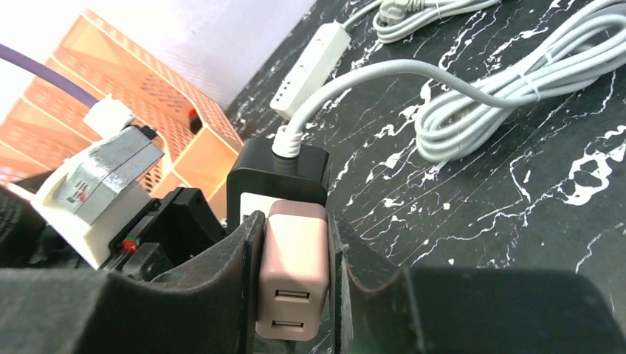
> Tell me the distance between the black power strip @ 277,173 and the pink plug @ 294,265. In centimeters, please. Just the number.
4.8
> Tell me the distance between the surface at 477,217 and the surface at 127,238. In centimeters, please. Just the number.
25.3
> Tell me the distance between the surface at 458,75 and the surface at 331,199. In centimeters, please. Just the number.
19.0
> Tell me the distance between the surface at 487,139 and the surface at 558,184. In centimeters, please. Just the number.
6.2
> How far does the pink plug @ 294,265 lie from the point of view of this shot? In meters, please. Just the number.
0.116
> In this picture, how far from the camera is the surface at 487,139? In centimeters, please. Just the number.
27.1
